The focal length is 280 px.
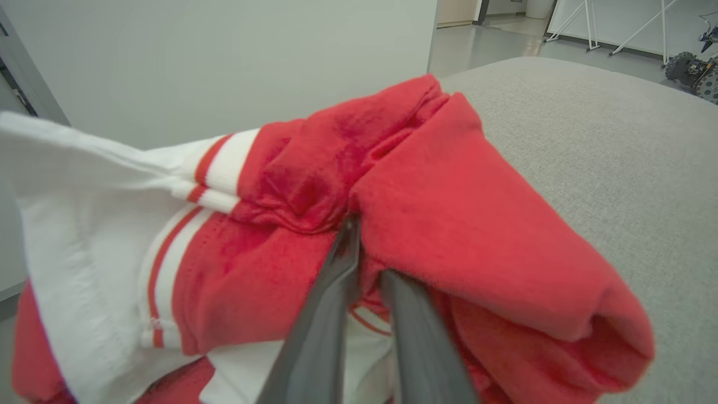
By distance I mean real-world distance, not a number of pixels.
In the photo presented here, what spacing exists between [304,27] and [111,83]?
0.40m

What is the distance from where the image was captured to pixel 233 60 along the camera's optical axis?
1.812 feet

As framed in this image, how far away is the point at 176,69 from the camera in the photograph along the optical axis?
1.636 ft

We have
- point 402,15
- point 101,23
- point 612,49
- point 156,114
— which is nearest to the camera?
point 101,23

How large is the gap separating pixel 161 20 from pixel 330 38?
35.8 centimetres

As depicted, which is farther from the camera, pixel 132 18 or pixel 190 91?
pixel 190 91

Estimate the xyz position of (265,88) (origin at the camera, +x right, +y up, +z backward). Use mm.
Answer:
(-220, 307, -621)

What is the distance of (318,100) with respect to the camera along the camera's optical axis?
72.5cm

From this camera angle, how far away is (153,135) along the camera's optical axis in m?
0.53

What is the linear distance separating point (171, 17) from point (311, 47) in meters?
0.29

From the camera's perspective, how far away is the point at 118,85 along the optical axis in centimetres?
45.4

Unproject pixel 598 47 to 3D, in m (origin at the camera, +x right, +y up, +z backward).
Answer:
(2.455, 1.804, -2.684)

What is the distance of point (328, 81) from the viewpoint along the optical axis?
71.6 centimetres

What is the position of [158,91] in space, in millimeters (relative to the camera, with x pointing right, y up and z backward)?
(-380, 245, -496)

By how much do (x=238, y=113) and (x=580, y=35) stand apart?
3778 millimetres

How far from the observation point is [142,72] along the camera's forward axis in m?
0.47

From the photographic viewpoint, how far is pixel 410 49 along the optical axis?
33.06 inches

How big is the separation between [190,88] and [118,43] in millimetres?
124

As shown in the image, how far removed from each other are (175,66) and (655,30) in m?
3.54

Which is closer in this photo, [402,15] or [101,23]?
[101,23]

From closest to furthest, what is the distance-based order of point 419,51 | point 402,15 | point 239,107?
1. point 239,107
2. point 402,15
3. point 419,51

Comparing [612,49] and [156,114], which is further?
[612,49]

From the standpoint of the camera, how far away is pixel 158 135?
532 mm
